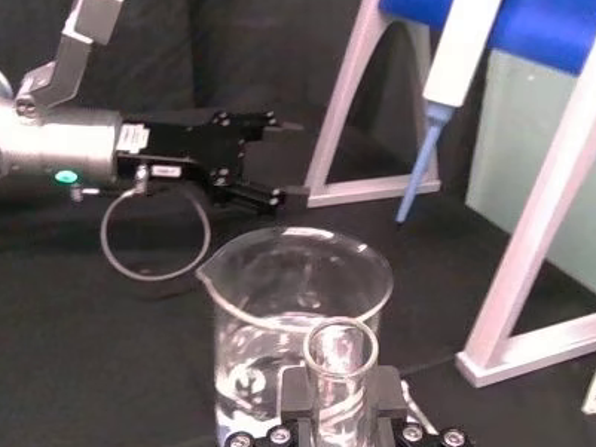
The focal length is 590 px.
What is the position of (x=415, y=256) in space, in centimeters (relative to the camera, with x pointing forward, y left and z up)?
(55.9, -11.1, -3.1)

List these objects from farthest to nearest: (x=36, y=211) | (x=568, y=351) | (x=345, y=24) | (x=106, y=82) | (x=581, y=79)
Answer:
(x=345, y=24)
(x=106, y=82)
(x=36, y=211)
(x=568, y=351)
(x=581, y=79)

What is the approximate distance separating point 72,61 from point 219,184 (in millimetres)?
132

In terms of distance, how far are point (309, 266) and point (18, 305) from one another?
0.256m

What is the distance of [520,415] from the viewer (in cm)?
38.8

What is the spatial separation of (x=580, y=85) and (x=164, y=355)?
32.1cm

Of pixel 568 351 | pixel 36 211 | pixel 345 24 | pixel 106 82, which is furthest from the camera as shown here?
pixel 345 24

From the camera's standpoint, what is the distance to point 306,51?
3.037 ft

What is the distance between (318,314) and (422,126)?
1.196 ft

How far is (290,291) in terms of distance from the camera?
33.6 centimetres

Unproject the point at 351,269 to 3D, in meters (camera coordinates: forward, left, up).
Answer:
(0.327, -0.030, -0.025)

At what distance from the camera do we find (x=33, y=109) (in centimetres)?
40.7

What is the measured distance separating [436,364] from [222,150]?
0.228 meters

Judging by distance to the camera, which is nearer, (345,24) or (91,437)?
(91,437)

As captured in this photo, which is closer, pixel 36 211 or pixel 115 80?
pixel 36 211

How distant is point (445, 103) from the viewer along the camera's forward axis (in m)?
0.421

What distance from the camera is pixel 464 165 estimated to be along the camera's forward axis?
1.041m

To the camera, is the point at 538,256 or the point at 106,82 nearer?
the point at 538,256

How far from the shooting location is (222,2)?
849 millimetres

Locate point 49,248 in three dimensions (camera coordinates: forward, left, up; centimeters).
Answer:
(52.7, 22.4, -2.2)

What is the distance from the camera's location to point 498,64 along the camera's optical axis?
934 mm

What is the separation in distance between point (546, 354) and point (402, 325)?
10.7cm

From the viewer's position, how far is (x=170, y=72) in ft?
2.807
